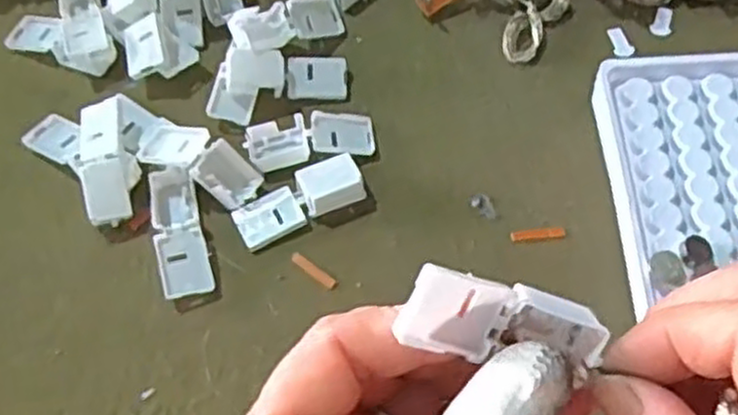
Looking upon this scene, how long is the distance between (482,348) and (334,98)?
0.619ft

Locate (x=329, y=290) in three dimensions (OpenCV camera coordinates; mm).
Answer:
(-16, 33, 312)

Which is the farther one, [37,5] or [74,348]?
[37,5]

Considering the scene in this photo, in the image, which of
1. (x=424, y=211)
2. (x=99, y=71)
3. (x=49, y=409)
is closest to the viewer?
(x=49, y=409)

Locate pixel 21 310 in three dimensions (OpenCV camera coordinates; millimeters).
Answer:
(-139, 41, 311)

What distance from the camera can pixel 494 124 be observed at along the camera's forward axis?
0.348 meters

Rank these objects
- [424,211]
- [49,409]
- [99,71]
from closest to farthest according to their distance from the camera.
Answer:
1. [49,409]
2. [424,211]
3. [99,71]

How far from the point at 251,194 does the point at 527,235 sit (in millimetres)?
116

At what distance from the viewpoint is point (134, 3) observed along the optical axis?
350 millimetres

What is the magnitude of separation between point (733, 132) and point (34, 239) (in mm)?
287

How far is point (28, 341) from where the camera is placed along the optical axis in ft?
0.998

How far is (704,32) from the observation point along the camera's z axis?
0.368 m

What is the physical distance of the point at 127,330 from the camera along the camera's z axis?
305 mm

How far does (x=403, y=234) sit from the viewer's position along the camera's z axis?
32.1cm

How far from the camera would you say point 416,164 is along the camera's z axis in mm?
338

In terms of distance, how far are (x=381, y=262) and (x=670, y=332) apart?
0.492ft

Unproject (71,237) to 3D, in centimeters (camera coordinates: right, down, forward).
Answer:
(-12.5, 1.2, 32.7)

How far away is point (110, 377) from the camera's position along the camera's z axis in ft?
0.970

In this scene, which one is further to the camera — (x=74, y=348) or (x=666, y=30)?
(x=666, y=30)

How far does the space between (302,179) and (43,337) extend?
0.119 m

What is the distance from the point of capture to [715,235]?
0.284 m

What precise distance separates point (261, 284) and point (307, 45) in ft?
0.407
